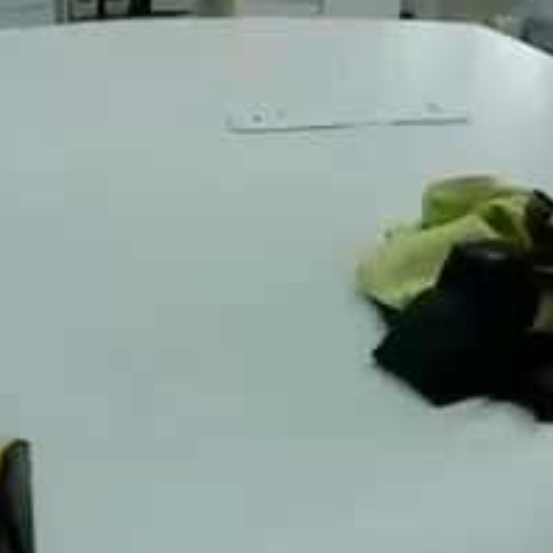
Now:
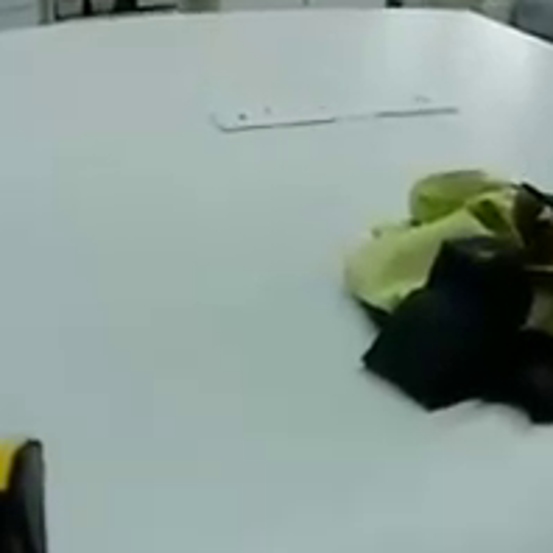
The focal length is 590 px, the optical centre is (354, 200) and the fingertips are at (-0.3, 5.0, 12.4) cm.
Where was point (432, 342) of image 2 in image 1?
[441, 340]
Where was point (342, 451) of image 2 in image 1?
[349, 444]
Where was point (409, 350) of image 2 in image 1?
[418, 347]
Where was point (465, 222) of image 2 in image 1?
[475, 225]
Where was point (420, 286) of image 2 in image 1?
[430, 286]
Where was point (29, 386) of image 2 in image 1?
[29, 386]
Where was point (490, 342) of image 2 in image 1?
[497, 341]
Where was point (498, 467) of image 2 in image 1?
[503, 467]
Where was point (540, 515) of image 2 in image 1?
[543, 517]
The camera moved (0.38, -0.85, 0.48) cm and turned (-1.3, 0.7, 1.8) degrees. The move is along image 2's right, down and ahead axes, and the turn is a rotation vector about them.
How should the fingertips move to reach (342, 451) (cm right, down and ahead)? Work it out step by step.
In image 1: (349, 444)
Lens distortion: noticeable, but triangulation still works here
Without the rotation = (349, 444) rotated by (1.3, -0.7, -1.8) degrees = (349, 429)
Parallax in y = 429 − 451 = -22 px
Pixels from centre = 429 − 200 = 229 px
Depth = (focal length × move down − pixels from centre × move ahead) / parallax = (590 × (-0.85) − 229 × 0.48) / (-22) = (-501.5 − 109.92) / (-22) = -611.42 / (-22) = 27.8 cm
Right of the camera ≈ -0.6 cm
Down from the camera ≈ 12.6 cm
Offset = (right, down, depth) − fingertips = (-0.6, 12.6, 27.8) − (-0.3, 5.0, 12.4) = (-0.3, 7.6, 15.4) cm
If I closed now, would that point be between the fingertips? no
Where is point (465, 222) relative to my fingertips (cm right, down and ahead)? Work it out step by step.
In image 1: (475, 225)
Lens distortion: small
Without the rotation = (475, 225) rotated by (1.3, -0.7, -1.8) degrees = (468, 208)
Parallax in y = 208 − 222 = -14 px
Pixels from centre = 208 − 200 = 8 px
Depth = (focal length × move down − pixels from centre × move ahead) / parallax = (590 × (-0.85) − 8 × 0.48) / (-14) = (-501.5 − 3.84) / (-14) = -505.34 / (-14) = 36.1 cm
Right of the camera = (x − centre x) × depth / focal length = (465 − 354) × 36.1 / 590 = 6.8 cm
Down from the camera = (y − centre y) × depth / focal length = (222 − 200) × 36.1 / 590 = 1.3 cm
Offset = (right, down, depth) − fingertips = (6.8, 1.3, 36.1) − (-0.3, 5.0, 12.4) = (7.1, -3.7, 23.7) cm
If I closed now, would that point be between the fingertips? no
